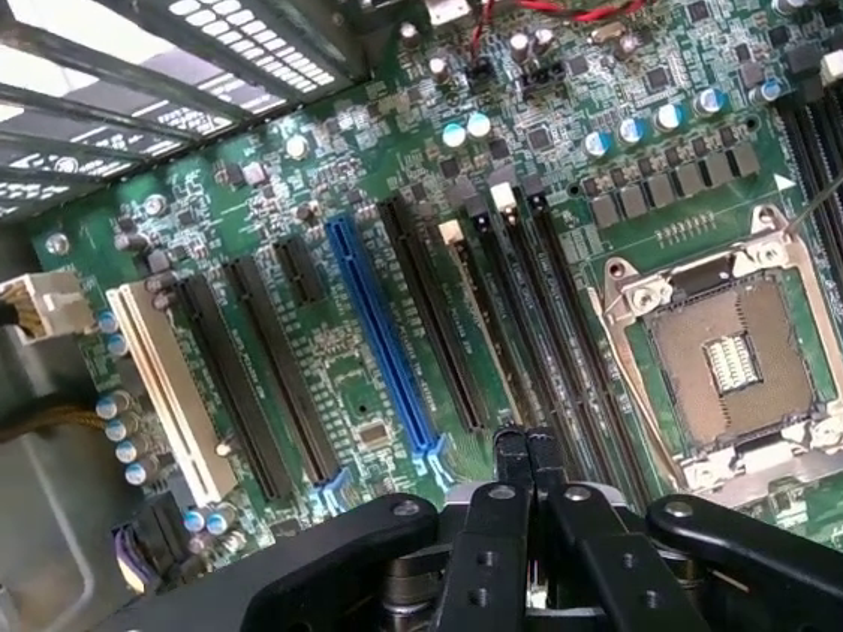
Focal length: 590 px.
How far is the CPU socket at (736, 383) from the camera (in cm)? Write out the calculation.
Physical size ~ 8.0 cm
Edge pixels: (695, 261), (766, 469)
Size in the image = sqrt((766 - 695)**2 + (469 - 261)**2) = 220 px
Distance = focal length * physical size / size in the image = 590 * 8.0 / 220 = 21.5 cm
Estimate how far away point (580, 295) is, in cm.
21.5
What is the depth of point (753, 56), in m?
0.204
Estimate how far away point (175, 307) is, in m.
0.222
